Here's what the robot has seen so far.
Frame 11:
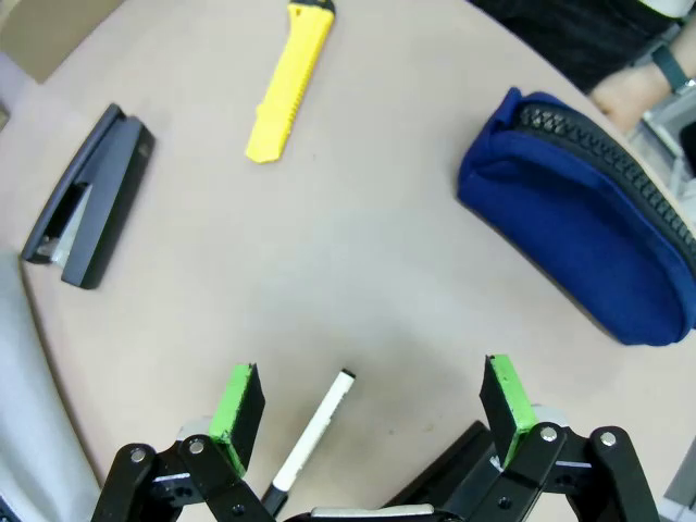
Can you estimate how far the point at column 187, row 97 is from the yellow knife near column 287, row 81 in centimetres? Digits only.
7.2
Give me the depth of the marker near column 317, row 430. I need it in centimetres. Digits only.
23.2
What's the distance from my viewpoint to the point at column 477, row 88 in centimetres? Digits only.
27.6
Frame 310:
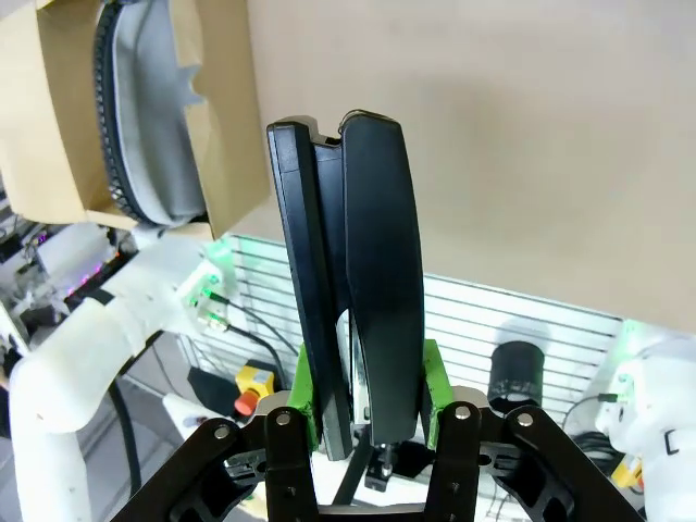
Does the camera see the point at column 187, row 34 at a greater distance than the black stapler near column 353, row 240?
Yes.
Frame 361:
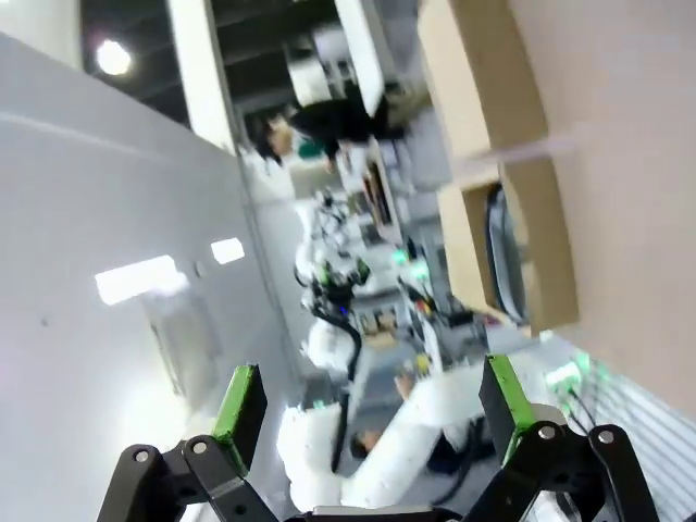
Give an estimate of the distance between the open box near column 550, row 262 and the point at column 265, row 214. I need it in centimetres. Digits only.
550.9
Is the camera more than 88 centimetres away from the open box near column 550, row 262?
No.
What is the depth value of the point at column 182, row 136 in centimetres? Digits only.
368.2
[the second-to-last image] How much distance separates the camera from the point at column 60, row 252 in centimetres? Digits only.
170.8
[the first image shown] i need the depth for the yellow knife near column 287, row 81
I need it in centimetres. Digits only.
24.8
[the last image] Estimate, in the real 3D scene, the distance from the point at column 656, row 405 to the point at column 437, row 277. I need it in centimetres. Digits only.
175.7
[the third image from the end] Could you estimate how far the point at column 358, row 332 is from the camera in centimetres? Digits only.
24.7
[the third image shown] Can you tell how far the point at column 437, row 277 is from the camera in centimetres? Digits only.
225.2
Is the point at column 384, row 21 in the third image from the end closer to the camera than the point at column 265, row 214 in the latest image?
Yes.
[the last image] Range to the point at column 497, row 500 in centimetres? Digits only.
7.3
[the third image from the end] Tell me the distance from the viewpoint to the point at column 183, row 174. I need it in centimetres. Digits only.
24.2
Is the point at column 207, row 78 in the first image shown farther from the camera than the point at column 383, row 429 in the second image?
Yes.
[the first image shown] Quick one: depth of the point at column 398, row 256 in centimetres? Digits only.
25.5
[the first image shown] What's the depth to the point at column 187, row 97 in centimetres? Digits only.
24.7
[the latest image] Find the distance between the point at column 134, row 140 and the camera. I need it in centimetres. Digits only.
268.9
